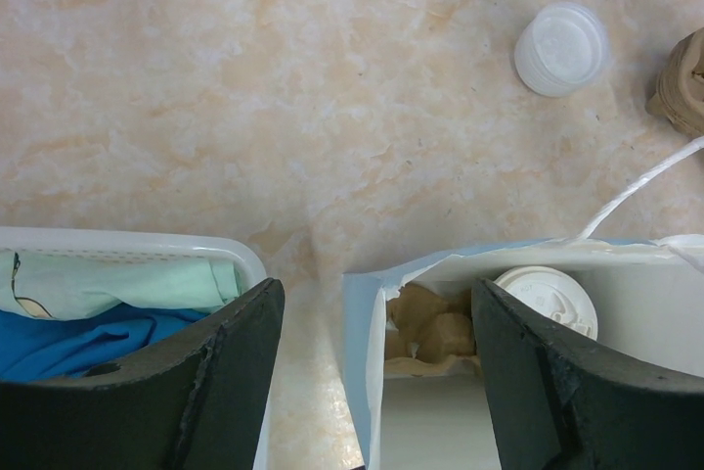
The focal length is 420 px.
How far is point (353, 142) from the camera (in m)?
0.451
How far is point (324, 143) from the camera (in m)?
0.445
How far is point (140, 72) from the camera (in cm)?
42.2
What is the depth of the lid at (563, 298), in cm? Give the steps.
Actual size ≈ 7.5 cm
Edges: (508, 271), (596, 315)
Apparent size = √((596 - 508)² + (315 - 271)²) = 98 px
Depth = focal length · actual size / apparent size = 420 · 7.5 / 98 = 32.1 cm
